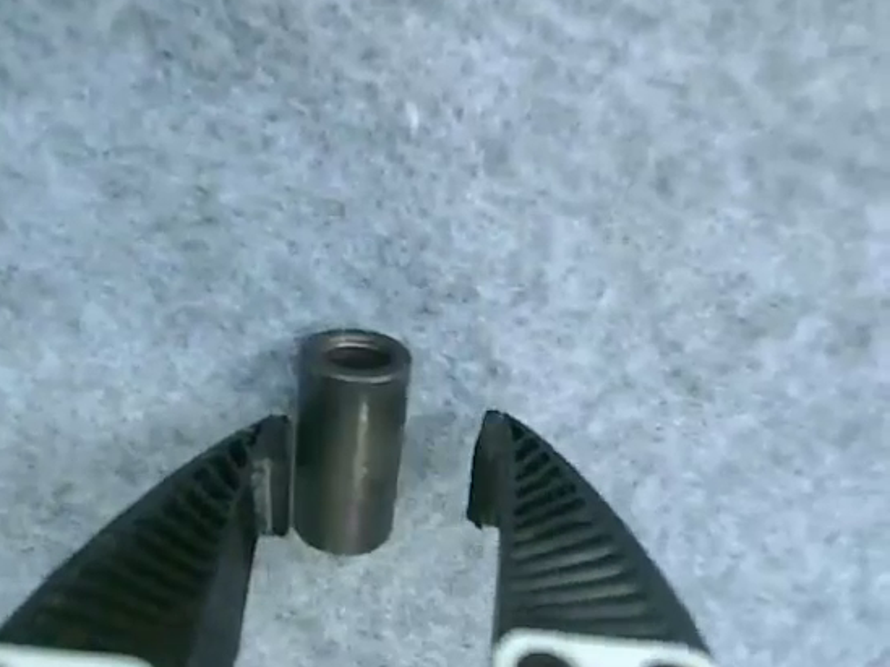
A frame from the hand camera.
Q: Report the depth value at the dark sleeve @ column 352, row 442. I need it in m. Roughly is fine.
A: 0.11 m
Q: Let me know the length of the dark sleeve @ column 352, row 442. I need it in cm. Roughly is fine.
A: 3 cm
